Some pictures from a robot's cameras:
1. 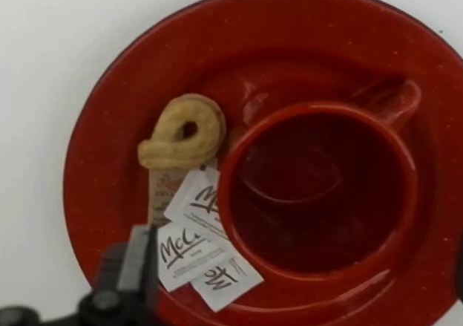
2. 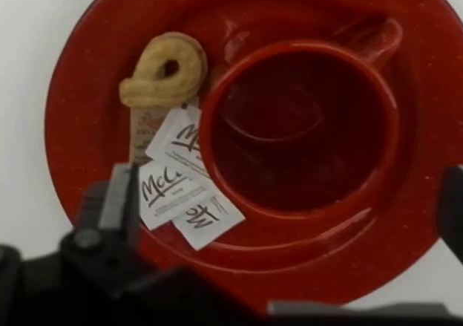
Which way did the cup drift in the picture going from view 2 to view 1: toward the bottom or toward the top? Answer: Toward the bottom.
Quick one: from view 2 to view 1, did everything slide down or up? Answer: Down.
